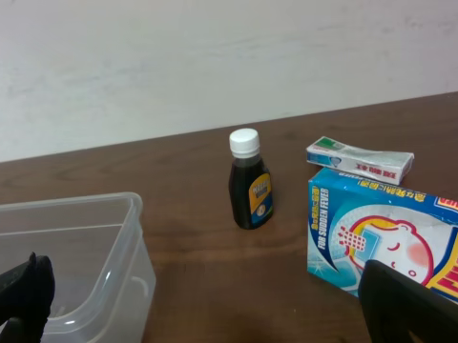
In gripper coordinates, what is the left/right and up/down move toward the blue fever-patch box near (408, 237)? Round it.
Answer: 14 cm to the right; 6 cm down.
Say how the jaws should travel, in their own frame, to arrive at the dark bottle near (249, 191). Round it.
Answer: 4 cm to the right; 8 cm down; 22 cm forward.
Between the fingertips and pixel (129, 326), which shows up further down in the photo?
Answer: Pixel (129, 326).
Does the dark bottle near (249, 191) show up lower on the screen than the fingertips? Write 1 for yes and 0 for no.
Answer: 0.
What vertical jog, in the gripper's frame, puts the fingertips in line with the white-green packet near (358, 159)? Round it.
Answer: 8 cm down.
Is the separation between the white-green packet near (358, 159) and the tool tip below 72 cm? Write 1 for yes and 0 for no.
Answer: 1
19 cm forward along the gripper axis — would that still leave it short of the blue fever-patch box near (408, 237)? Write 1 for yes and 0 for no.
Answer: 0
